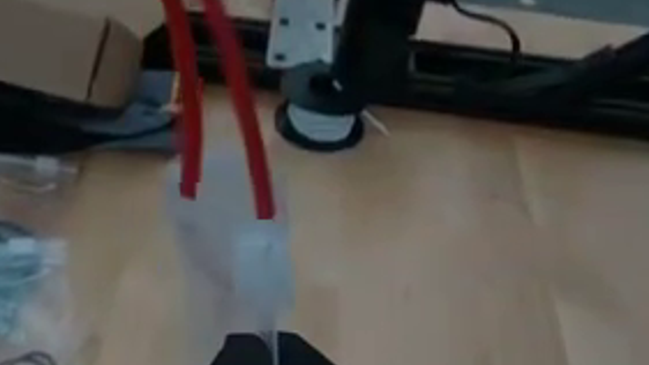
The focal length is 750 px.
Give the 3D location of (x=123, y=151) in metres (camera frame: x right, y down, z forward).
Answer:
(-0.141, -0.022, 0.510)

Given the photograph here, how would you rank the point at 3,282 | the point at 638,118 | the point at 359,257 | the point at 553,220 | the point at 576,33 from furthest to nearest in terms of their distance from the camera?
the point at 576,33 > the point at 638,118 > the point at 553,220 > the point at 359,257 > the point at 3,282

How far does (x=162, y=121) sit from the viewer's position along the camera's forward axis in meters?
0.505

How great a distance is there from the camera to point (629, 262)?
50.9 cm

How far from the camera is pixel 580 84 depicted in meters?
0.592

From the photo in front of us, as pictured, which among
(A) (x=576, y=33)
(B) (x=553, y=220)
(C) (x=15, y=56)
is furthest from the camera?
(A) (x=576, y=33)

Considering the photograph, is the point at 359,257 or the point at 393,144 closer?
the point at 359,257

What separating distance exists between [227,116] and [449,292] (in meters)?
0.209

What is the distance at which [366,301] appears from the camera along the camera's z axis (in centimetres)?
44.5

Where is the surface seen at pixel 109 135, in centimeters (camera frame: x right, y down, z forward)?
(-14.6, -3.2, 49.6)

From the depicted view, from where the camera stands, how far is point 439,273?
47.2 cm

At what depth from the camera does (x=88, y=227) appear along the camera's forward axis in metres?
0.449

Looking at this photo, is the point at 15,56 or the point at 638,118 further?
the point at 638,118

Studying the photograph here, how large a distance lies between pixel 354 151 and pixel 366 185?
37mm

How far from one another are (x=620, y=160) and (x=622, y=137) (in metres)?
0.032

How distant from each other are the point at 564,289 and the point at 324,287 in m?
0.149

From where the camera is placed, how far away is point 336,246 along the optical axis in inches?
18.67

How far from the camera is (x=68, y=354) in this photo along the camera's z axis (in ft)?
1.233

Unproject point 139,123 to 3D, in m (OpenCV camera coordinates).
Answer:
(-0.127, -0.040, 0.501)

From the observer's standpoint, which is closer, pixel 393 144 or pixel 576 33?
pixel 393 144

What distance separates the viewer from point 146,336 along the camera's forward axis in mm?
397

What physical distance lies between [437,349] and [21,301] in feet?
0.763

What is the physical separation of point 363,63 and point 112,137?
0.193m
